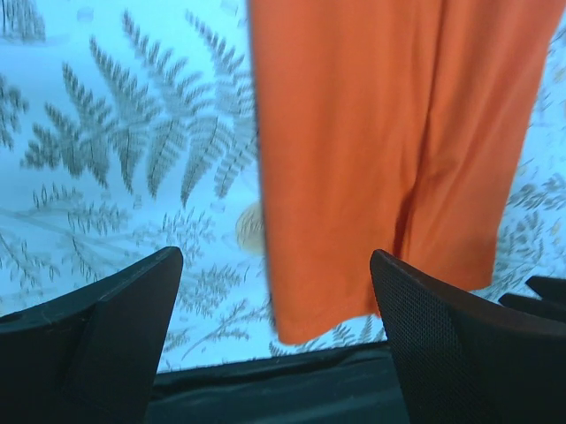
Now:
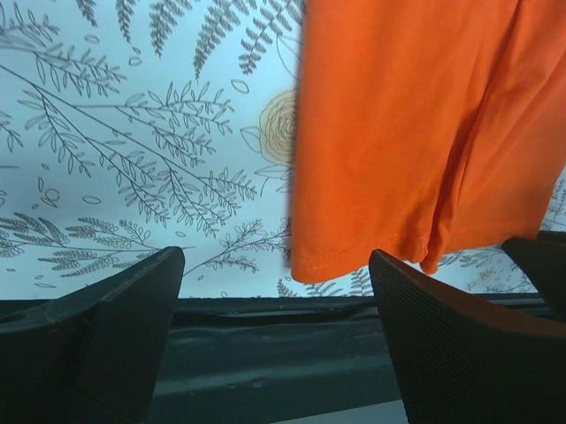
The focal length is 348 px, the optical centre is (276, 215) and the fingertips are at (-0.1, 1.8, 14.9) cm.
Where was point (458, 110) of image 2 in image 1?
[395, 196]
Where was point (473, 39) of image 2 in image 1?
[394, 148]
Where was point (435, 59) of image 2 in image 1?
[367, 166]
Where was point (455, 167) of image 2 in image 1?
[402, 237]
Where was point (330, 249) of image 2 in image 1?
[309, 313]
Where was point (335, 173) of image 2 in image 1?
[302, 257]
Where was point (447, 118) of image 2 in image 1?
[386, 204]
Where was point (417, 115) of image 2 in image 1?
[362, 205]
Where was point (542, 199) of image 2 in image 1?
[489, 245]
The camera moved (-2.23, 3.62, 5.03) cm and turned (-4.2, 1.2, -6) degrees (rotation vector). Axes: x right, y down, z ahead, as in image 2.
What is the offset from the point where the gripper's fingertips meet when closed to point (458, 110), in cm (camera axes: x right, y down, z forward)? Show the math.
In image 1: (395, 196)
Lens distortion: small
Corrected for the turn = (395, 196) rotated by (4.2, -1.2, 6) degrees = (390, 183)
Parallax in y = 183 - 110 = 73 px
Pixels from centre = 183 - 215 = -32 px
Depth = (focal length * move down - pixels from centre * move ahead) / parallax = (348 * 3.62 - (-32) * 5.03) / 73 = (1259.76 - (-160.96)) / 73 = 1420.72 / 73 = 19.5 cm
Right of the camera ≈ 10.4 cm
Down from the camera ≈ -5.9 cm
From the fingertips = (right, down, depth) - fingertips = (10.4, -5.9, 19.5) - (-0.1, 1.8, 14.9) = (10.5, -7.7, 4.6) cm
If I closed now, would that point be between the fingertips? no
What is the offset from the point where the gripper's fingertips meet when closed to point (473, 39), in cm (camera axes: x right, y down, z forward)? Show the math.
In image 1: (394, 148)
Lens distortion: small
Corrected for the turn = (394, 148) rotated by (4.2, -1.2, 6) degrees = (395, 134)
Parallax in y = 134 - 39 = 95 px
Pixels from centre = 134 - 215 = -81 px
Depth = (focal length * move down - pixels from centre * move ahead) / parallax = (348 * 3.62 - (-81) * 5.03) / 95 = (1259.76 - (-407.43)) / 95 = 1667.19 / 95 = 17.5 cm
Right of the camera ≈ 10.0 cm
Down from the camera ≈ -8.9 cm
From the fingertips = (right, down, depth) - fingertips = (10.0, -8.9, 17.5) - (-0.1, 1.8, 14.9) = (10.1, -10.7, 2.6) cm
If I closed now, would that point be between the fingertips? no
